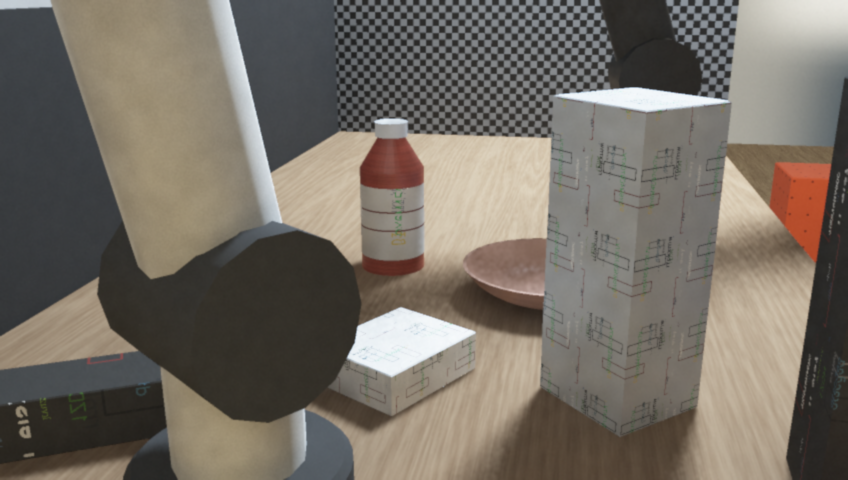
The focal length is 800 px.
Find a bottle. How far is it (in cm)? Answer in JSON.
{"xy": [392, 203], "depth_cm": 72.5}
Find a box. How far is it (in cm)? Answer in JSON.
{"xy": [404, 360], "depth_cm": 51.4}
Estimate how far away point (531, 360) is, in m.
0.578
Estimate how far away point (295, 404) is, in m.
0.356
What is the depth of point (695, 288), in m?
0.480
